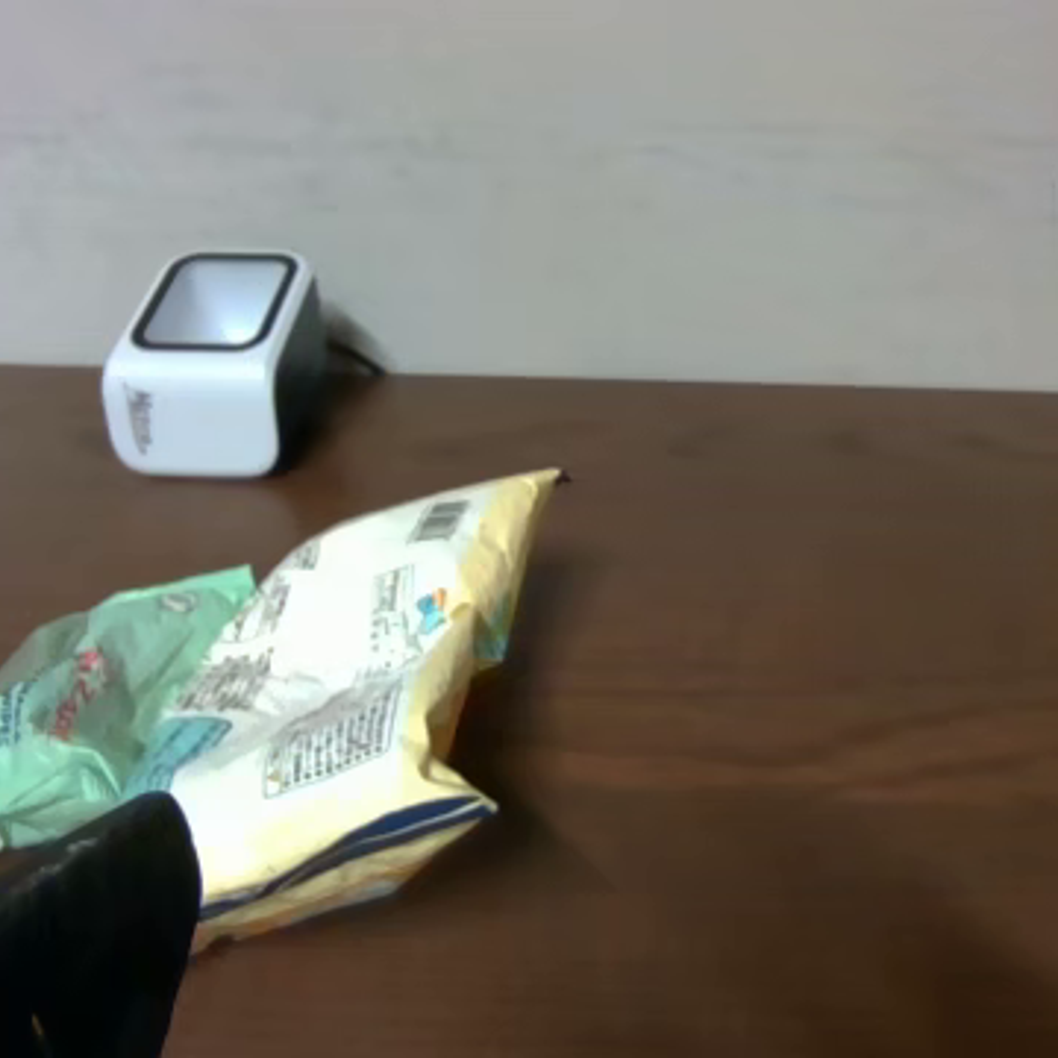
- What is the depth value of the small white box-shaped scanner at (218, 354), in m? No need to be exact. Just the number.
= 0.47
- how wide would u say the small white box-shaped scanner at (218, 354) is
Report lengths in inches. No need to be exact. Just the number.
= 4
